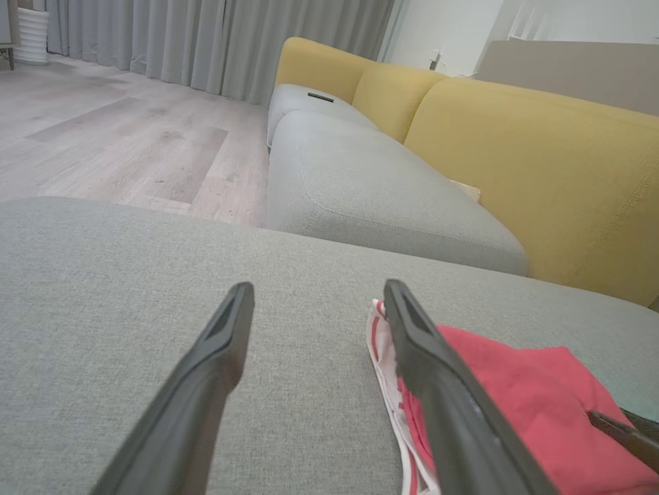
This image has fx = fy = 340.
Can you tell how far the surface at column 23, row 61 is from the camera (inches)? About 93.4 in from the camera.
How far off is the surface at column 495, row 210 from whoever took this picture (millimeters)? I'd estimate 971 mm.
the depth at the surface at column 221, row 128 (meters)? The depth is 2.281 m.
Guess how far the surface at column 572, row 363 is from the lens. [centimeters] Depth: 29.0 cm.
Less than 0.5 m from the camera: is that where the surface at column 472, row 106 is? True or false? False.
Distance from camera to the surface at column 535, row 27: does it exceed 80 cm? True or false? True.
